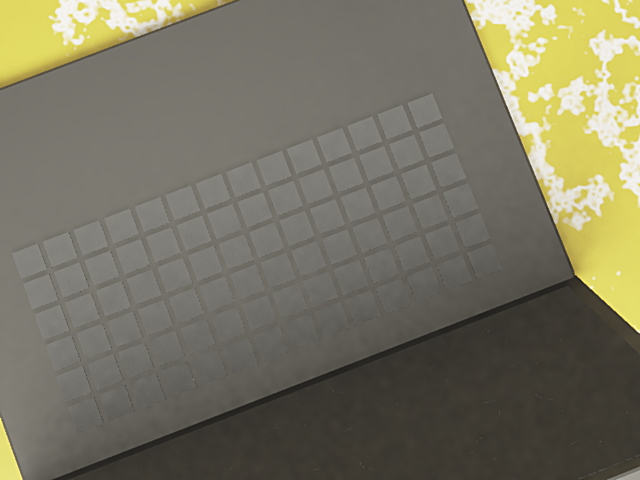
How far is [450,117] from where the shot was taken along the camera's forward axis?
74.8 cm

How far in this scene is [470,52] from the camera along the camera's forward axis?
29.60 inches

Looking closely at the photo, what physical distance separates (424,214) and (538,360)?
0.125m

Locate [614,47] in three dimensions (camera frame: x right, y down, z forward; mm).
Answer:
(177, -116, 765)

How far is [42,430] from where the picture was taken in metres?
0.730

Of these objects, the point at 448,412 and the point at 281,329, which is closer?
the point at 448,412

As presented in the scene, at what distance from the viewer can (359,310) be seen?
73.6 cm

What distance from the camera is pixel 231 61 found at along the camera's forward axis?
75.1 centimetres

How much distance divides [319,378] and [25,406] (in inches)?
6.69

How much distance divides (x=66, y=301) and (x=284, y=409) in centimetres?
14.3

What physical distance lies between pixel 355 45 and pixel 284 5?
0.159 ft

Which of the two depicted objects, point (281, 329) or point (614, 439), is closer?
point (614, 439)

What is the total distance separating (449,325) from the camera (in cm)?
73.6

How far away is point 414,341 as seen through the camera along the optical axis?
73.2 centimetres

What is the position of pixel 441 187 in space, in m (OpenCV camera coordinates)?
(0.071, -0.031, 0.743)

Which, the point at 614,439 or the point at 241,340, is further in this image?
the point at 241,340

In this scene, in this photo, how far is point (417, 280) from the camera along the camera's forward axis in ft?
2.419
